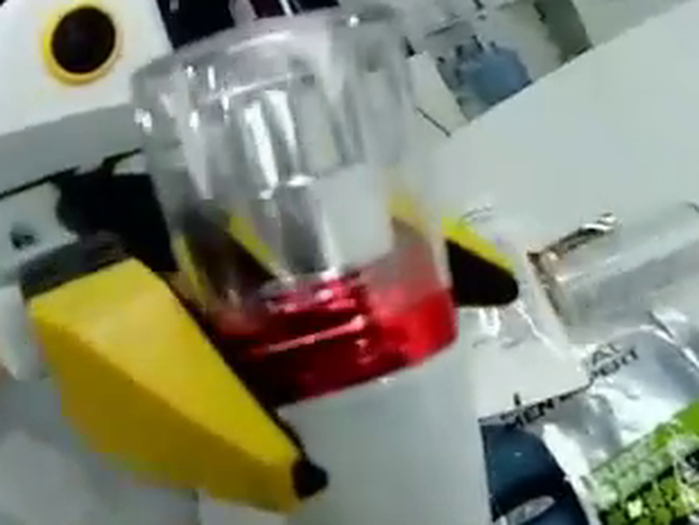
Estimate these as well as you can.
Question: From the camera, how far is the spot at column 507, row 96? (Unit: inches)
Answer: 126.5 in

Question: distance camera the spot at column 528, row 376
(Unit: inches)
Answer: 6.9 in

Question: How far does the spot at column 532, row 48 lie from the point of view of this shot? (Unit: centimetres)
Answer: 311.8 cm

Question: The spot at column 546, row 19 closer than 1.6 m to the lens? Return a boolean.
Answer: false

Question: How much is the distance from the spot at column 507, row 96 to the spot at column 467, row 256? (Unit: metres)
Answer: 3.520 m

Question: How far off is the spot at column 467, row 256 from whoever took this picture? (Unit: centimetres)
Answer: 10.8 cm

